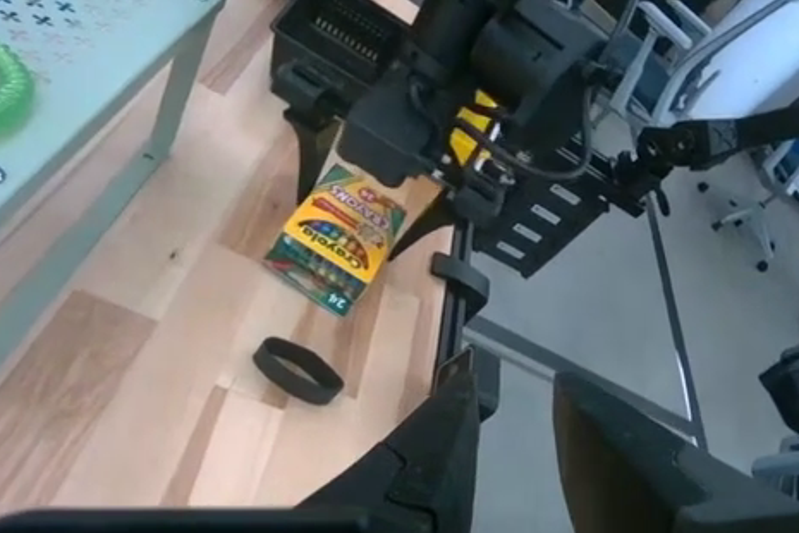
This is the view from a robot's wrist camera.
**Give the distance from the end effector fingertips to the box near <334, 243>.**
32.3 cm

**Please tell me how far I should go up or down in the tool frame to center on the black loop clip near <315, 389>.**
down by 11.7 cm

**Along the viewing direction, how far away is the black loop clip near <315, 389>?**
34.8 cm

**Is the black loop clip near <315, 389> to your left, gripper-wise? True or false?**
true

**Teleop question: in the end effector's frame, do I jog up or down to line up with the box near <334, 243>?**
down

